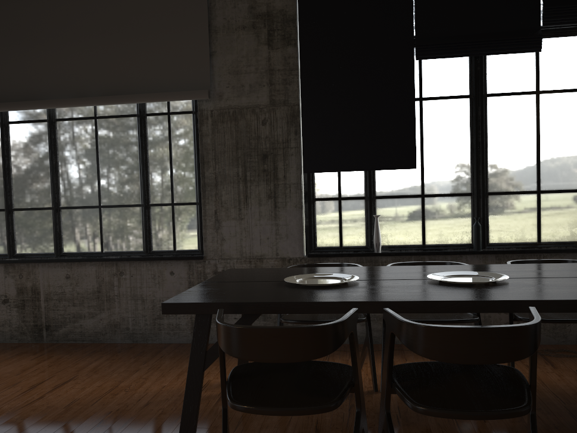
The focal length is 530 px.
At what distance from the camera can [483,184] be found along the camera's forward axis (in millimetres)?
5596

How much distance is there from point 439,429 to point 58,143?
16.9ft

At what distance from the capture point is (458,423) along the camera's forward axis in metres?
3.61

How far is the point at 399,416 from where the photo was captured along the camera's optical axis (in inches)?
149

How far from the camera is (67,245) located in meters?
6.28

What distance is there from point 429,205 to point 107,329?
393cm

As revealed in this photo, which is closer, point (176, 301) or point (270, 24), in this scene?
point (176, 301)

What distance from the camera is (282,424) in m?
3.68

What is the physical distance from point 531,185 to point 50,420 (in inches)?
197

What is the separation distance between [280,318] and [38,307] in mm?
3442

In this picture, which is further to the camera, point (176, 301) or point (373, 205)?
point (373, 205)

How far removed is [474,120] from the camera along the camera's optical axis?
18.4ft

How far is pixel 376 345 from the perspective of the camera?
5653mm

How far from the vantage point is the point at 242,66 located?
5838mm

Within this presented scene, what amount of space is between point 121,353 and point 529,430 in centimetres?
426

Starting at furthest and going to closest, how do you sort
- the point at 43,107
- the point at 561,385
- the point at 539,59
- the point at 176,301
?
the point at 43,107 > the point at 539,59 > the point at 561,385 > the point at 176,301

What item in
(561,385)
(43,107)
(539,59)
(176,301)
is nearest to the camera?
(176,301)

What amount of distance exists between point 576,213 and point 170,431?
4531 mm

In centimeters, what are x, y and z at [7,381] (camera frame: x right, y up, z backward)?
(-260, -153, -485)

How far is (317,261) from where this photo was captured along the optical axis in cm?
579

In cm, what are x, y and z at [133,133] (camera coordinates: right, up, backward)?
(-179, 96, -613)

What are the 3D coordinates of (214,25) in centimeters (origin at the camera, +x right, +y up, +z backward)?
(-81, 210, -587)

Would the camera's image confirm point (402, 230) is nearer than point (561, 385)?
No
